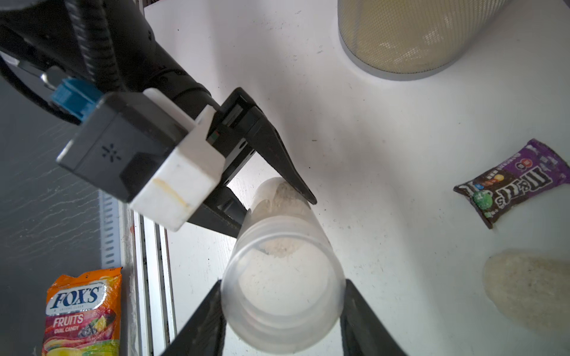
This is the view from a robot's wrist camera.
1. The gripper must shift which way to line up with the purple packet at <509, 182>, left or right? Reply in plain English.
Right, as far as I can tell.
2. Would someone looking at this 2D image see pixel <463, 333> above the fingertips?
No.
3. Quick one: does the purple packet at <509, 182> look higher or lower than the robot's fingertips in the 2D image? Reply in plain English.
The purple packet at <509, 182> is higher in the 2D image.
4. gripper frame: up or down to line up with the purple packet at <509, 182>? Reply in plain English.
Move down.
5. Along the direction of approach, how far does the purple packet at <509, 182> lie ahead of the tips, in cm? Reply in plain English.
Approximately 15.9 centimeters.
